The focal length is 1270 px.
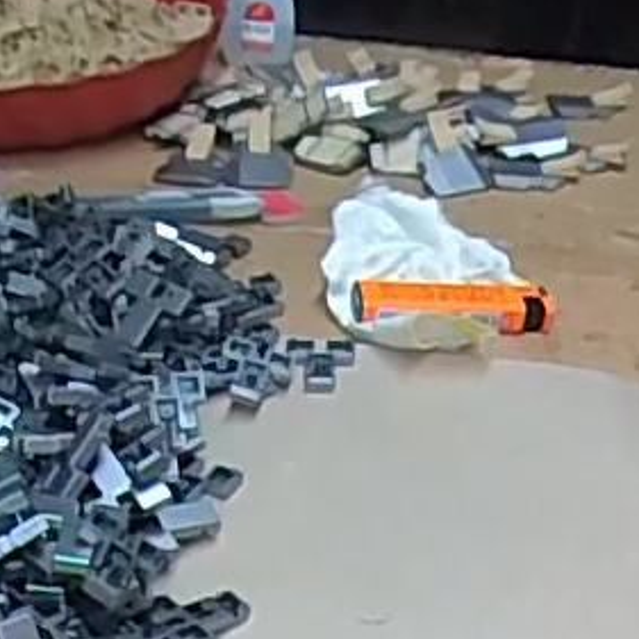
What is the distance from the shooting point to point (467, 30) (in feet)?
8.198

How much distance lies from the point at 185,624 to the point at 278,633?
28mm

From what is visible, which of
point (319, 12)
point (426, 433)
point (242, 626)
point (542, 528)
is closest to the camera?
point (242, 626)

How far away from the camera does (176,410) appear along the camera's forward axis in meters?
0.430

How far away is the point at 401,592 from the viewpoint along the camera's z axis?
388 millimetres

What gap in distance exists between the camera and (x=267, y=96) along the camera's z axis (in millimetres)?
703

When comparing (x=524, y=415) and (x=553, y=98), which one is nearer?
(x=524, y=415)

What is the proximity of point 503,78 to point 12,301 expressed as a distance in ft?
1.325

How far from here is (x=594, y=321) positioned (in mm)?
535

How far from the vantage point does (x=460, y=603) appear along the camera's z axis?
38.6 cm

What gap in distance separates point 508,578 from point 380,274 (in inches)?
6.69

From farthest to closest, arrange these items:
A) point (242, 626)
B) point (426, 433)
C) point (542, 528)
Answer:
1. point (426, 433)
2. point (542, 528)
3. point (242, 626)

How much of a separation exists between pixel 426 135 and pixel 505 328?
0.653 ft

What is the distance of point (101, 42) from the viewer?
72.6cm

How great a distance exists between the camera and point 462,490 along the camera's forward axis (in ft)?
1.424

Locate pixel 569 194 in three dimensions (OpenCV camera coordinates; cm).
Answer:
(12.8, -6.3, 66.4)

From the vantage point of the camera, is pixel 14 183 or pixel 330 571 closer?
pixel 330 571

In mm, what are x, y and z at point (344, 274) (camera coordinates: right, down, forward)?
(10, -19, 529)

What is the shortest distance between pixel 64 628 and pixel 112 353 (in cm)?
12.3

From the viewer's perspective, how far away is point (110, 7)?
2.604ft

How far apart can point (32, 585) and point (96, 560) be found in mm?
20

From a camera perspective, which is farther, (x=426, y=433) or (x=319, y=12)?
(x=319, y=12)

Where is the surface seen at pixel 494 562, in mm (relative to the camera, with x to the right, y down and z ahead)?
(56, 78, 403)
